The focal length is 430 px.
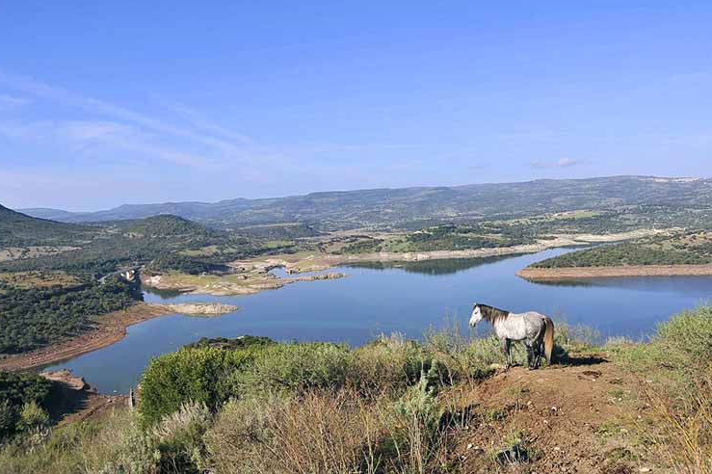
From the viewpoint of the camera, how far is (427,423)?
4.85 meters

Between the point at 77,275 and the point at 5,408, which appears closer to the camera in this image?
the point at 5,408

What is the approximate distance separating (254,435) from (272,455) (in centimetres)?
78

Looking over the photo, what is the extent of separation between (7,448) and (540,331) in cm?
969

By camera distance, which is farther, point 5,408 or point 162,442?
point 5,408

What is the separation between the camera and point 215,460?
16.1ft

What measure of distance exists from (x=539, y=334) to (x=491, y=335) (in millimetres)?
2432

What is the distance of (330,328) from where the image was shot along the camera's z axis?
44887 millimetres

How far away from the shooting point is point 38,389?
2474 cm

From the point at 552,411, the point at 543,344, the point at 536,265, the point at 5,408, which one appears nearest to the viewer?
the point at 552,411

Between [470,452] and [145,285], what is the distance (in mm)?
78752

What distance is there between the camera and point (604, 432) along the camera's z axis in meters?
4.84

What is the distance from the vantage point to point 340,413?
441 centimetres

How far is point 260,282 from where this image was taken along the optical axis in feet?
234

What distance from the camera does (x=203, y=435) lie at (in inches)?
217

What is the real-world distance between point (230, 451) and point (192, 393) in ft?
16.3

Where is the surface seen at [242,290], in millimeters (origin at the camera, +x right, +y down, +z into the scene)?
(-17663, 8301, 67088)

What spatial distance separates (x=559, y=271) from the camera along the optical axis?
5962cm

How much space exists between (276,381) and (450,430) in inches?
147

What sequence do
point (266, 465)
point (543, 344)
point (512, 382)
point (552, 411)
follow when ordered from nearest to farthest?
point (266, 465) < point (552, 411) < point (512, 382) < point (543, 344)

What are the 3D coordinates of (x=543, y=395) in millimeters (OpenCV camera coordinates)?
(2653, 2240, 6174)

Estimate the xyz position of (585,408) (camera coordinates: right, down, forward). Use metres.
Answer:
(2.93, 2.20, 5.59)

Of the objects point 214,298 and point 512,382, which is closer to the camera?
point 512,382
